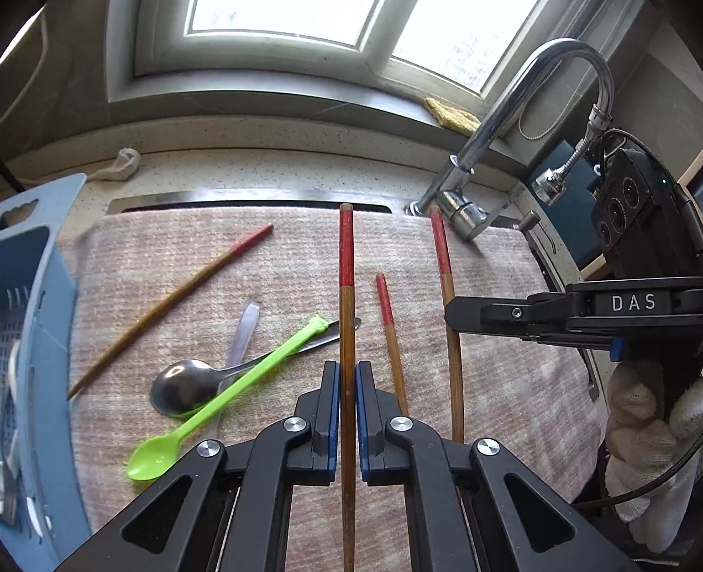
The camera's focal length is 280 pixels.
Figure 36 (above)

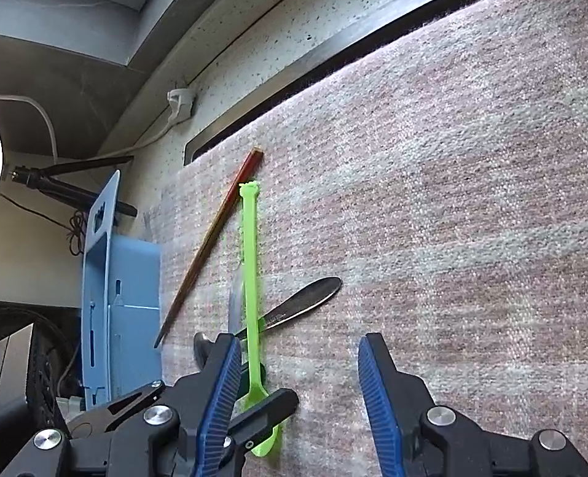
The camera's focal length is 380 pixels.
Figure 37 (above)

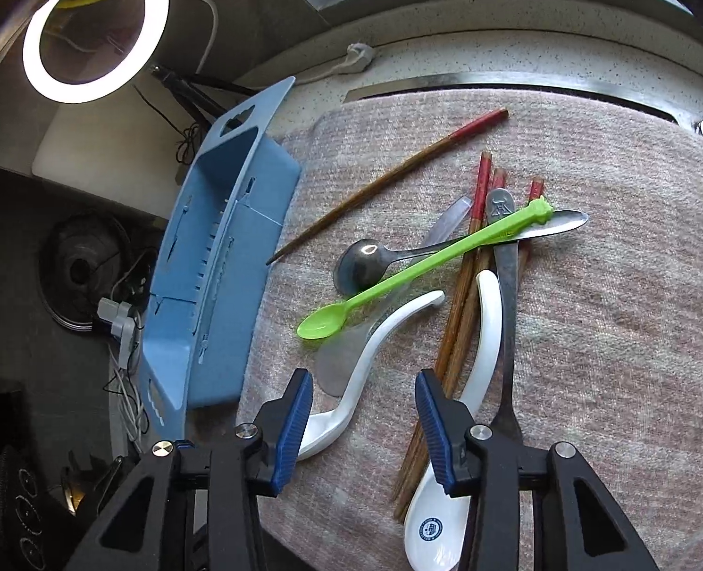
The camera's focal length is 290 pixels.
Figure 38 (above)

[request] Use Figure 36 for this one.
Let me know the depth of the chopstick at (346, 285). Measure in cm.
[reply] Somewhere near 13.0 cm.
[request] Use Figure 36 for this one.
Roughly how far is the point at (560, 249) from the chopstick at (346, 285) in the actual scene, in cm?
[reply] Somewhere around 54.4 cm.
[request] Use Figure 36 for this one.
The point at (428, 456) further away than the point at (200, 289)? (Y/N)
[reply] N
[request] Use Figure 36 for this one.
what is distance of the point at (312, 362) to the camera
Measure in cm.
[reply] That's 18.6 cm.
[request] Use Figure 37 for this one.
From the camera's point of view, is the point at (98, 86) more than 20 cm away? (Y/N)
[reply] Y
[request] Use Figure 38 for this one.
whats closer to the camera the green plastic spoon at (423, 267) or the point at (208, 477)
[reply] Pretty sure it's the point at (208, 477).
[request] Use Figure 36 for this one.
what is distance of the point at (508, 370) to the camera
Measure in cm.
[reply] Around 23.5 cm.
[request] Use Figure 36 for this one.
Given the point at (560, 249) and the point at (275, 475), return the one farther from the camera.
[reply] The point at (560, 249) is further away.
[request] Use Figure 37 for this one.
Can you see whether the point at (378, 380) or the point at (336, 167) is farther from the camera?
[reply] The point at (336, 167) is farther.
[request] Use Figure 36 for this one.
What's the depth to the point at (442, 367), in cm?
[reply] 21.6 cm.
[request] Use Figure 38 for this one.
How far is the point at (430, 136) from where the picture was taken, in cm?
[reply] Close to 18.0 cm.
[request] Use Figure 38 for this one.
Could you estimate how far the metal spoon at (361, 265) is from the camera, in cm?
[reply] Roughly 17.7 cm from the viewpoint.
